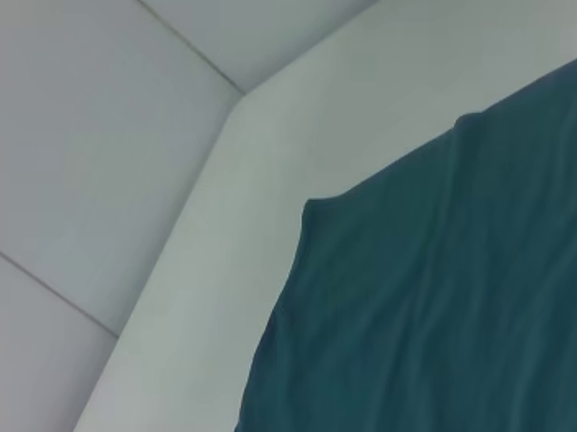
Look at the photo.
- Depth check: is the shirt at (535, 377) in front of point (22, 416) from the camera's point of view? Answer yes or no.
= Yes.
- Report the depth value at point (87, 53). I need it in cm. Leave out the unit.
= 120.2
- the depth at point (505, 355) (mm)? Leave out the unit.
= 552
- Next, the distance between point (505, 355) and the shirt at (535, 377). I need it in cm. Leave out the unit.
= 3.2
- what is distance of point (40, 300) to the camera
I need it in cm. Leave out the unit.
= 107.9
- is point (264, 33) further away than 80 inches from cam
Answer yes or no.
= No.
